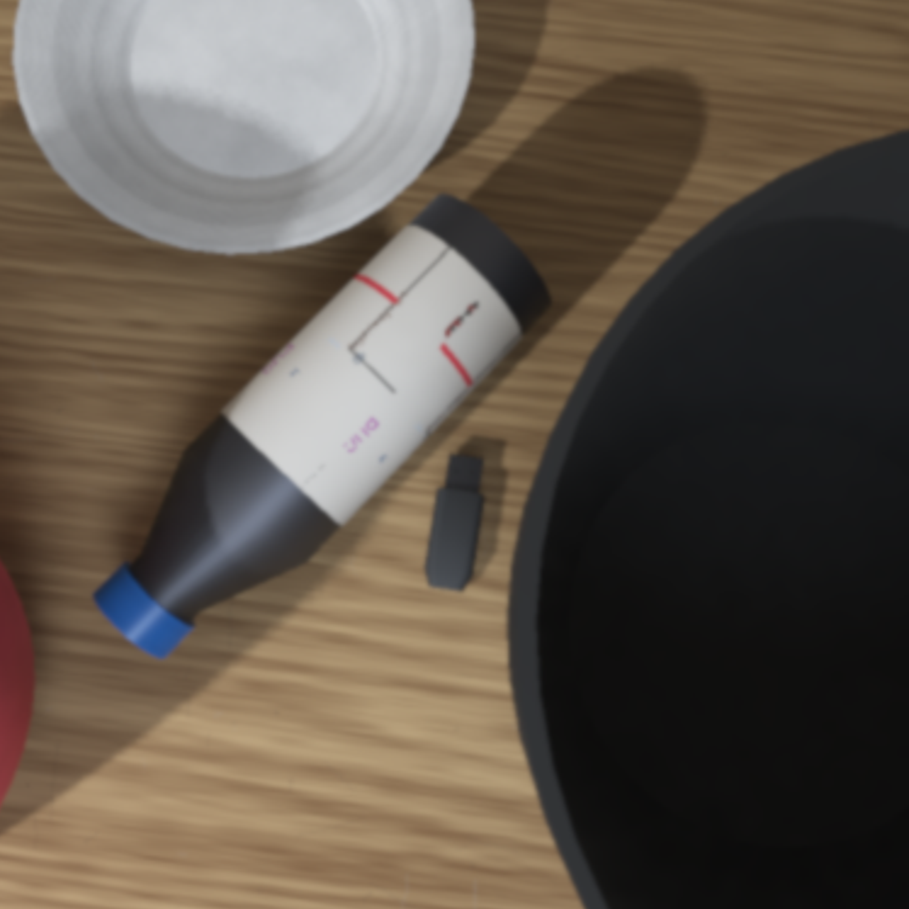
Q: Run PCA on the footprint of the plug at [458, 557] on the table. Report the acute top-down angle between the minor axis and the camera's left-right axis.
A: 10°
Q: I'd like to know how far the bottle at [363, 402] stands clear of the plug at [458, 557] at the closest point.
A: 13 mm
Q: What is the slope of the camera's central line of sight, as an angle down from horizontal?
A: 81°
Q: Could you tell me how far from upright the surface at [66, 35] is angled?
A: 59°
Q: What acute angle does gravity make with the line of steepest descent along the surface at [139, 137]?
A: 64°
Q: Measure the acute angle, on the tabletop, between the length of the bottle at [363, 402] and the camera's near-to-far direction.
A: 44°
